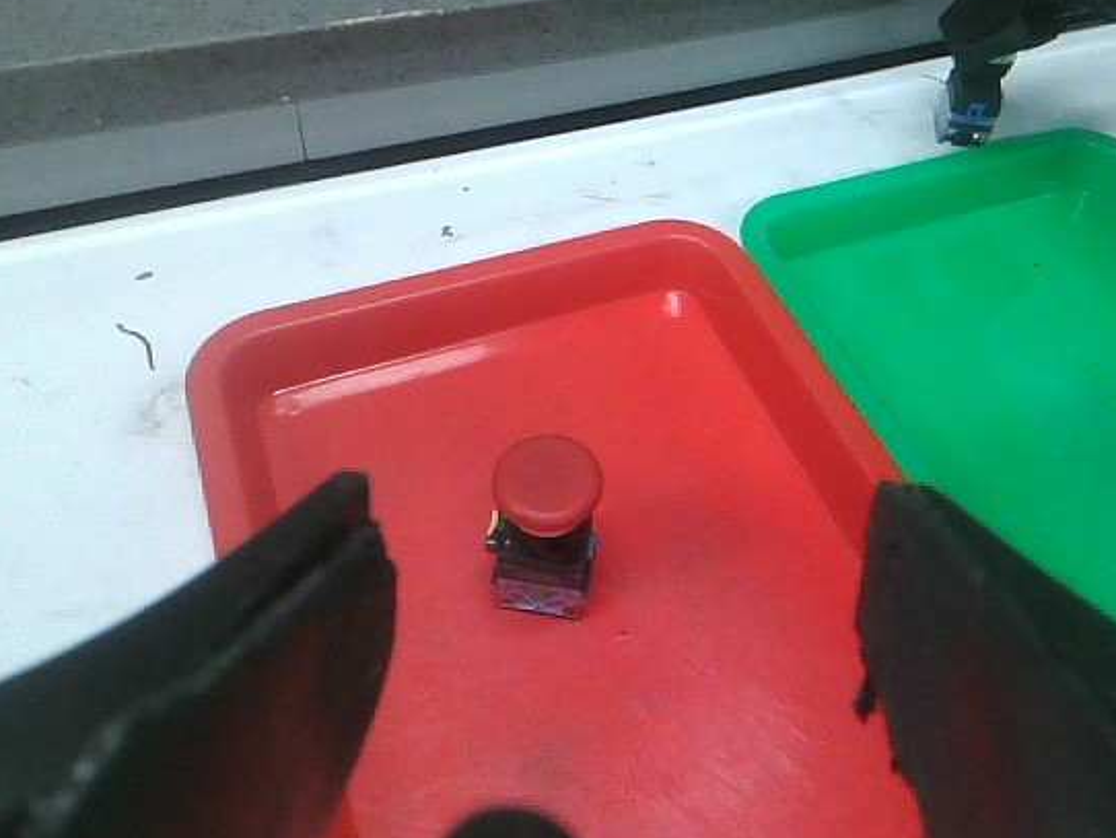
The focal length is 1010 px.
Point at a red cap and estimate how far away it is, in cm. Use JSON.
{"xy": [544, 476], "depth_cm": 34.8}
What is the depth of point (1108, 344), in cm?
52.3
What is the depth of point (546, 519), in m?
0.338
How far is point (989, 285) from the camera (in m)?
0.546
